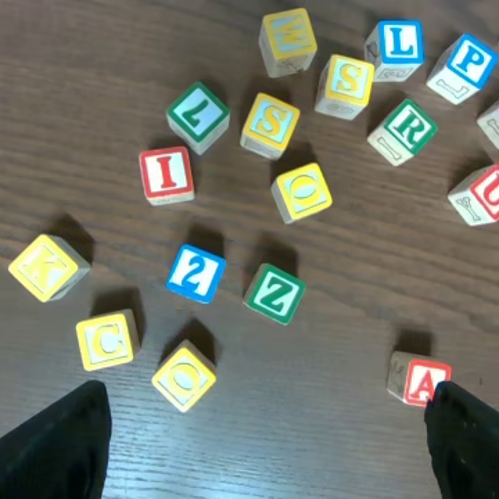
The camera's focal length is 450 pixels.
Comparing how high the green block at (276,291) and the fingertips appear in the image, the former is higher.
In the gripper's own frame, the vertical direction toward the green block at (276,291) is down.
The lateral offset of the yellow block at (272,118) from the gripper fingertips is 0.5 cm right.
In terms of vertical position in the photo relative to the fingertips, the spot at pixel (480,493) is further down.
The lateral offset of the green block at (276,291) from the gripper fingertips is 0.7 cm right.
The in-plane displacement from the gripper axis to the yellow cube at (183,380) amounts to 5.0 cm left and 12.1 cm down.
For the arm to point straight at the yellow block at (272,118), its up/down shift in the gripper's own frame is 2.1 cm up.
